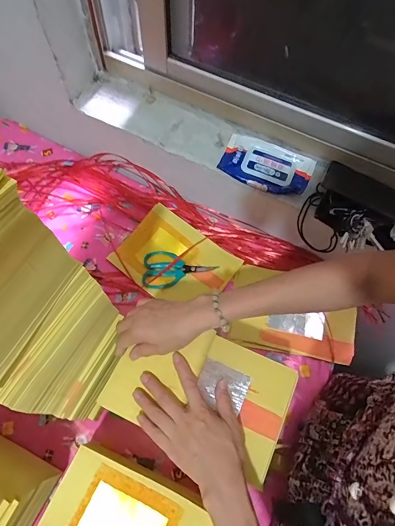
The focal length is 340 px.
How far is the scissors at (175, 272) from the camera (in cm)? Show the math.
Edge pixels: (144, 266), (218, 266)
Physical span parallel to the image plane ≈ 15.4 cm
Span in pixels = 218 − 144 = 74 px
Distance = focal length × physical span / span in pixels = 340 × 15.4 / 74 = 70.8 cm
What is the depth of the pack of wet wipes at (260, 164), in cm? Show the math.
Edge pixels: (224, 151), (308, 182)
Physical span parallel to the image plane ≈ 17.2 cm
Span in pixels = √((308 − 224)² + (182 − 151)²) = 90 px
Distance = focal length × physical span / span in pixels = 340 × 17.2 / 90 = 65.0 cm
